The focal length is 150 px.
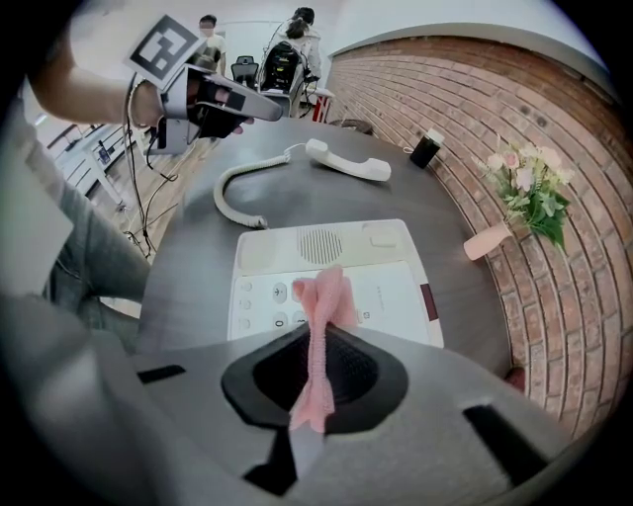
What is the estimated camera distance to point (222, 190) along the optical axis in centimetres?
21.2

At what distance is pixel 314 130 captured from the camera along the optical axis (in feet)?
1.394

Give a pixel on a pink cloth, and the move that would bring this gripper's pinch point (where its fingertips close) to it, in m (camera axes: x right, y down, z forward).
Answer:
(323, 307), offset (0.011, -0.009, -0.001)

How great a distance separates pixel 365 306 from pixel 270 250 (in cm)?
11.3

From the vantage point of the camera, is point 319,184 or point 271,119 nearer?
point 271,119

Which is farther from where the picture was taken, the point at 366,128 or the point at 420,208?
the point at 366,128

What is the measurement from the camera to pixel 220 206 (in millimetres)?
196

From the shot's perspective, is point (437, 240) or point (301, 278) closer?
point (301, 278)

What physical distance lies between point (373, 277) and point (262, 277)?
4.42 inches

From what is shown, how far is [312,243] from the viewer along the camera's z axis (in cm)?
16.1

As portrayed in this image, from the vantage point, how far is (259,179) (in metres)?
0.253

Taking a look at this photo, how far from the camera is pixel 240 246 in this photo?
16.3 cm

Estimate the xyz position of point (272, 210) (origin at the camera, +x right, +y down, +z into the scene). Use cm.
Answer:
(-7.3, -5.9, 22.4)

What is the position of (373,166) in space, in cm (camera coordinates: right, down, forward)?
(12.3, -18.5, 29.9)

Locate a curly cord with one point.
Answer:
(220,192)

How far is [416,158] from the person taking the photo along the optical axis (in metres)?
0.483

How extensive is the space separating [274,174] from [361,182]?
0.194 metres

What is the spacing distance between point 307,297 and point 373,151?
0.533 m

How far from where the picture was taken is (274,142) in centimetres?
33.6
